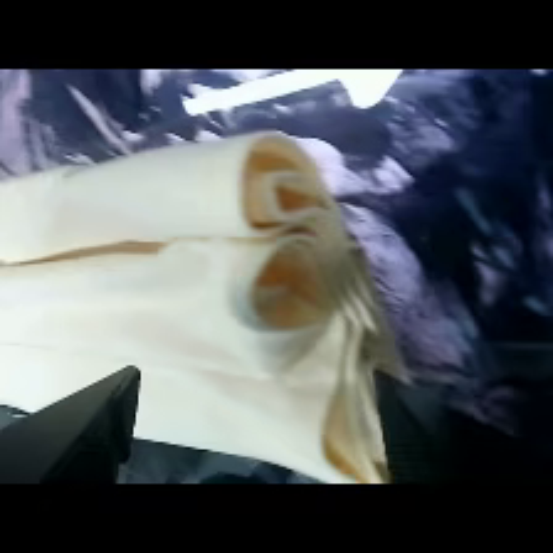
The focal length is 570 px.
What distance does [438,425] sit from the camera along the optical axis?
0.131 meters

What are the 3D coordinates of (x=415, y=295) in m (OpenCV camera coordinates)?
(0.060, -0.004, 0.194)

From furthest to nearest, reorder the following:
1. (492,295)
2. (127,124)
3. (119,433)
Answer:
(127,124) > (492,295) > (119,433)

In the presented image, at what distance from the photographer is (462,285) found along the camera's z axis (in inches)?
7.16

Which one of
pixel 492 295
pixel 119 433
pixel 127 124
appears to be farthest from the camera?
pixel 127 124

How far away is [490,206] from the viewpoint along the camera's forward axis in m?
0.162

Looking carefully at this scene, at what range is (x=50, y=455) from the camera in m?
0.100

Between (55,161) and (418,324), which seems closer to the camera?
(418,324)

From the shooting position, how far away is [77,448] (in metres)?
0.112

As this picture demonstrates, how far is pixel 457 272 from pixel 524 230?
0.025 meters

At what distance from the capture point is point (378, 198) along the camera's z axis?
0.591 ft

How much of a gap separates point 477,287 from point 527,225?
27mm

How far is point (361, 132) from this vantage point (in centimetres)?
17.0

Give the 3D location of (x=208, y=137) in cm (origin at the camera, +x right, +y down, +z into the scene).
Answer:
(-1.2, -6.1, 20.5)

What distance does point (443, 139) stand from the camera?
0.520 feet

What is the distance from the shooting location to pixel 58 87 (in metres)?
0.232

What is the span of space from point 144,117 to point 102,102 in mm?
21

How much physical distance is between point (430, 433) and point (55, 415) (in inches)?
3.34

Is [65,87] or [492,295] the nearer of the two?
[492,295]

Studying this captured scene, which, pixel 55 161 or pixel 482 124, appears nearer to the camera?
pixel 482 124

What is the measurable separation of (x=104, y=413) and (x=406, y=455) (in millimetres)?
77

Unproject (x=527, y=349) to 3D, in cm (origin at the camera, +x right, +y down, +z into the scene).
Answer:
(9.2, 1.4, 18.3)

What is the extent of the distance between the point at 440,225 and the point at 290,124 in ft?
0.188
